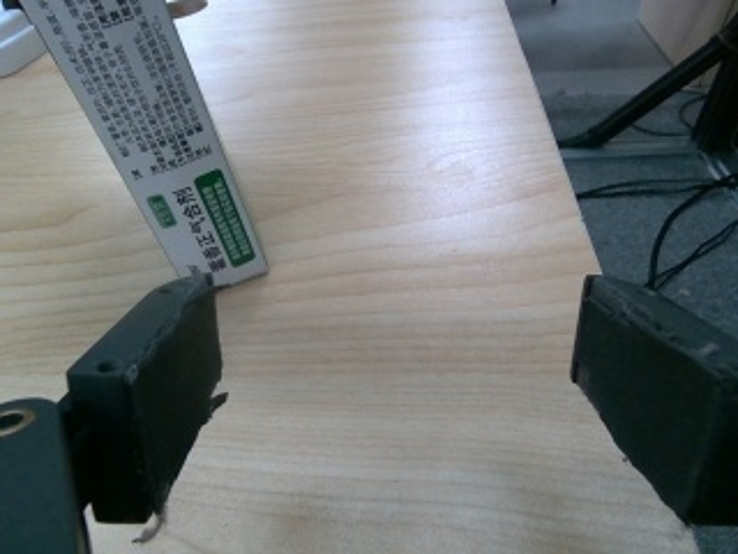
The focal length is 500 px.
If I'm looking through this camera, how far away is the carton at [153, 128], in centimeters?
~12.6 centimeters.
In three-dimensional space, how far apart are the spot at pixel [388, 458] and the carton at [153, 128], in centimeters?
~10.2 centimeters.
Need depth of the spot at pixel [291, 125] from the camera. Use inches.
~9.6 inches.
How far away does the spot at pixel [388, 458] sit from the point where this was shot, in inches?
~4.9 inches.
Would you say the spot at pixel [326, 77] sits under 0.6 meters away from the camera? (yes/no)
Yes.
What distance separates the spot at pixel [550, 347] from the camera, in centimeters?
~14.2 centimeters.
